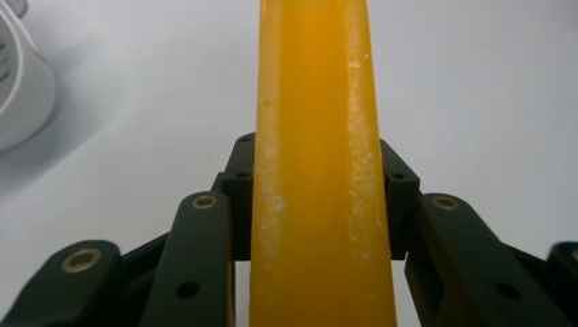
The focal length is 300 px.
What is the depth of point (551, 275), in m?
0.062
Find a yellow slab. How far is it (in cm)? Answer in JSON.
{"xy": [322, 285], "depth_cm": 6.7}
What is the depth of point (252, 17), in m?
0.237
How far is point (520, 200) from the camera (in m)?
0.212
